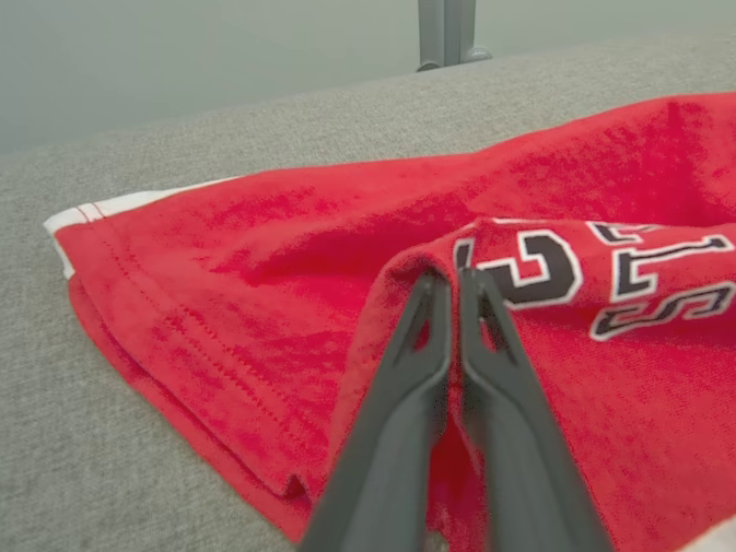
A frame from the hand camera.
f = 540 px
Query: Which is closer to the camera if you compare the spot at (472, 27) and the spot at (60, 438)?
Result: spot at (60, 438)
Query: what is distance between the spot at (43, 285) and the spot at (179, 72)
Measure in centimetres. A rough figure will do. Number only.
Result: 42
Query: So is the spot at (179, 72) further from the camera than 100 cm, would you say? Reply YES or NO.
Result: NO
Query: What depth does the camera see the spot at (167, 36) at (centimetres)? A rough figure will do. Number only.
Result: 52
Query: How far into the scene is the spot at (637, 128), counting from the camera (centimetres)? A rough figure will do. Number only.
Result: 15
